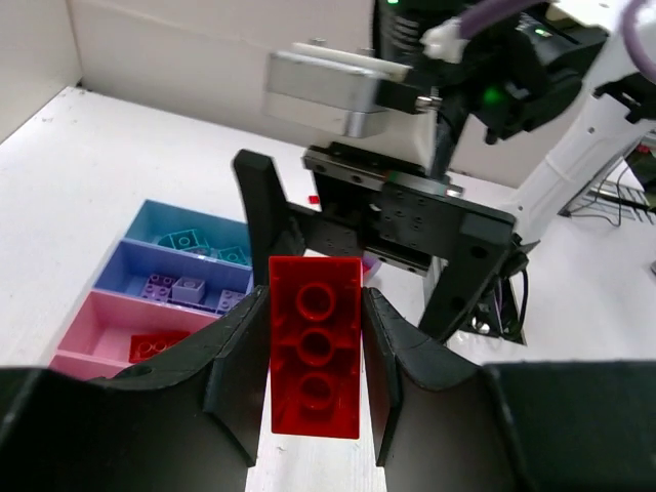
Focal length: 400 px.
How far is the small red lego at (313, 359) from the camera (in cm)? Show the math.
Actual size ≈ 6.2 cm
Edge pixels: (313, 434), (315, 257)
Apparent size = sqrt((315 - 313)^2 + (434 - 257)^2) = 177 px
Distance from the camera = focal length * actual size / apparent size = 400 * 6.2 / 177 = 14.0 cm
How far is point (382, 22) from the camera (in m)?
0.197
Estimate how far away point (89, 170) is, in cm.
63.0
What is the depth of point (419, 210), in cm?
19.1
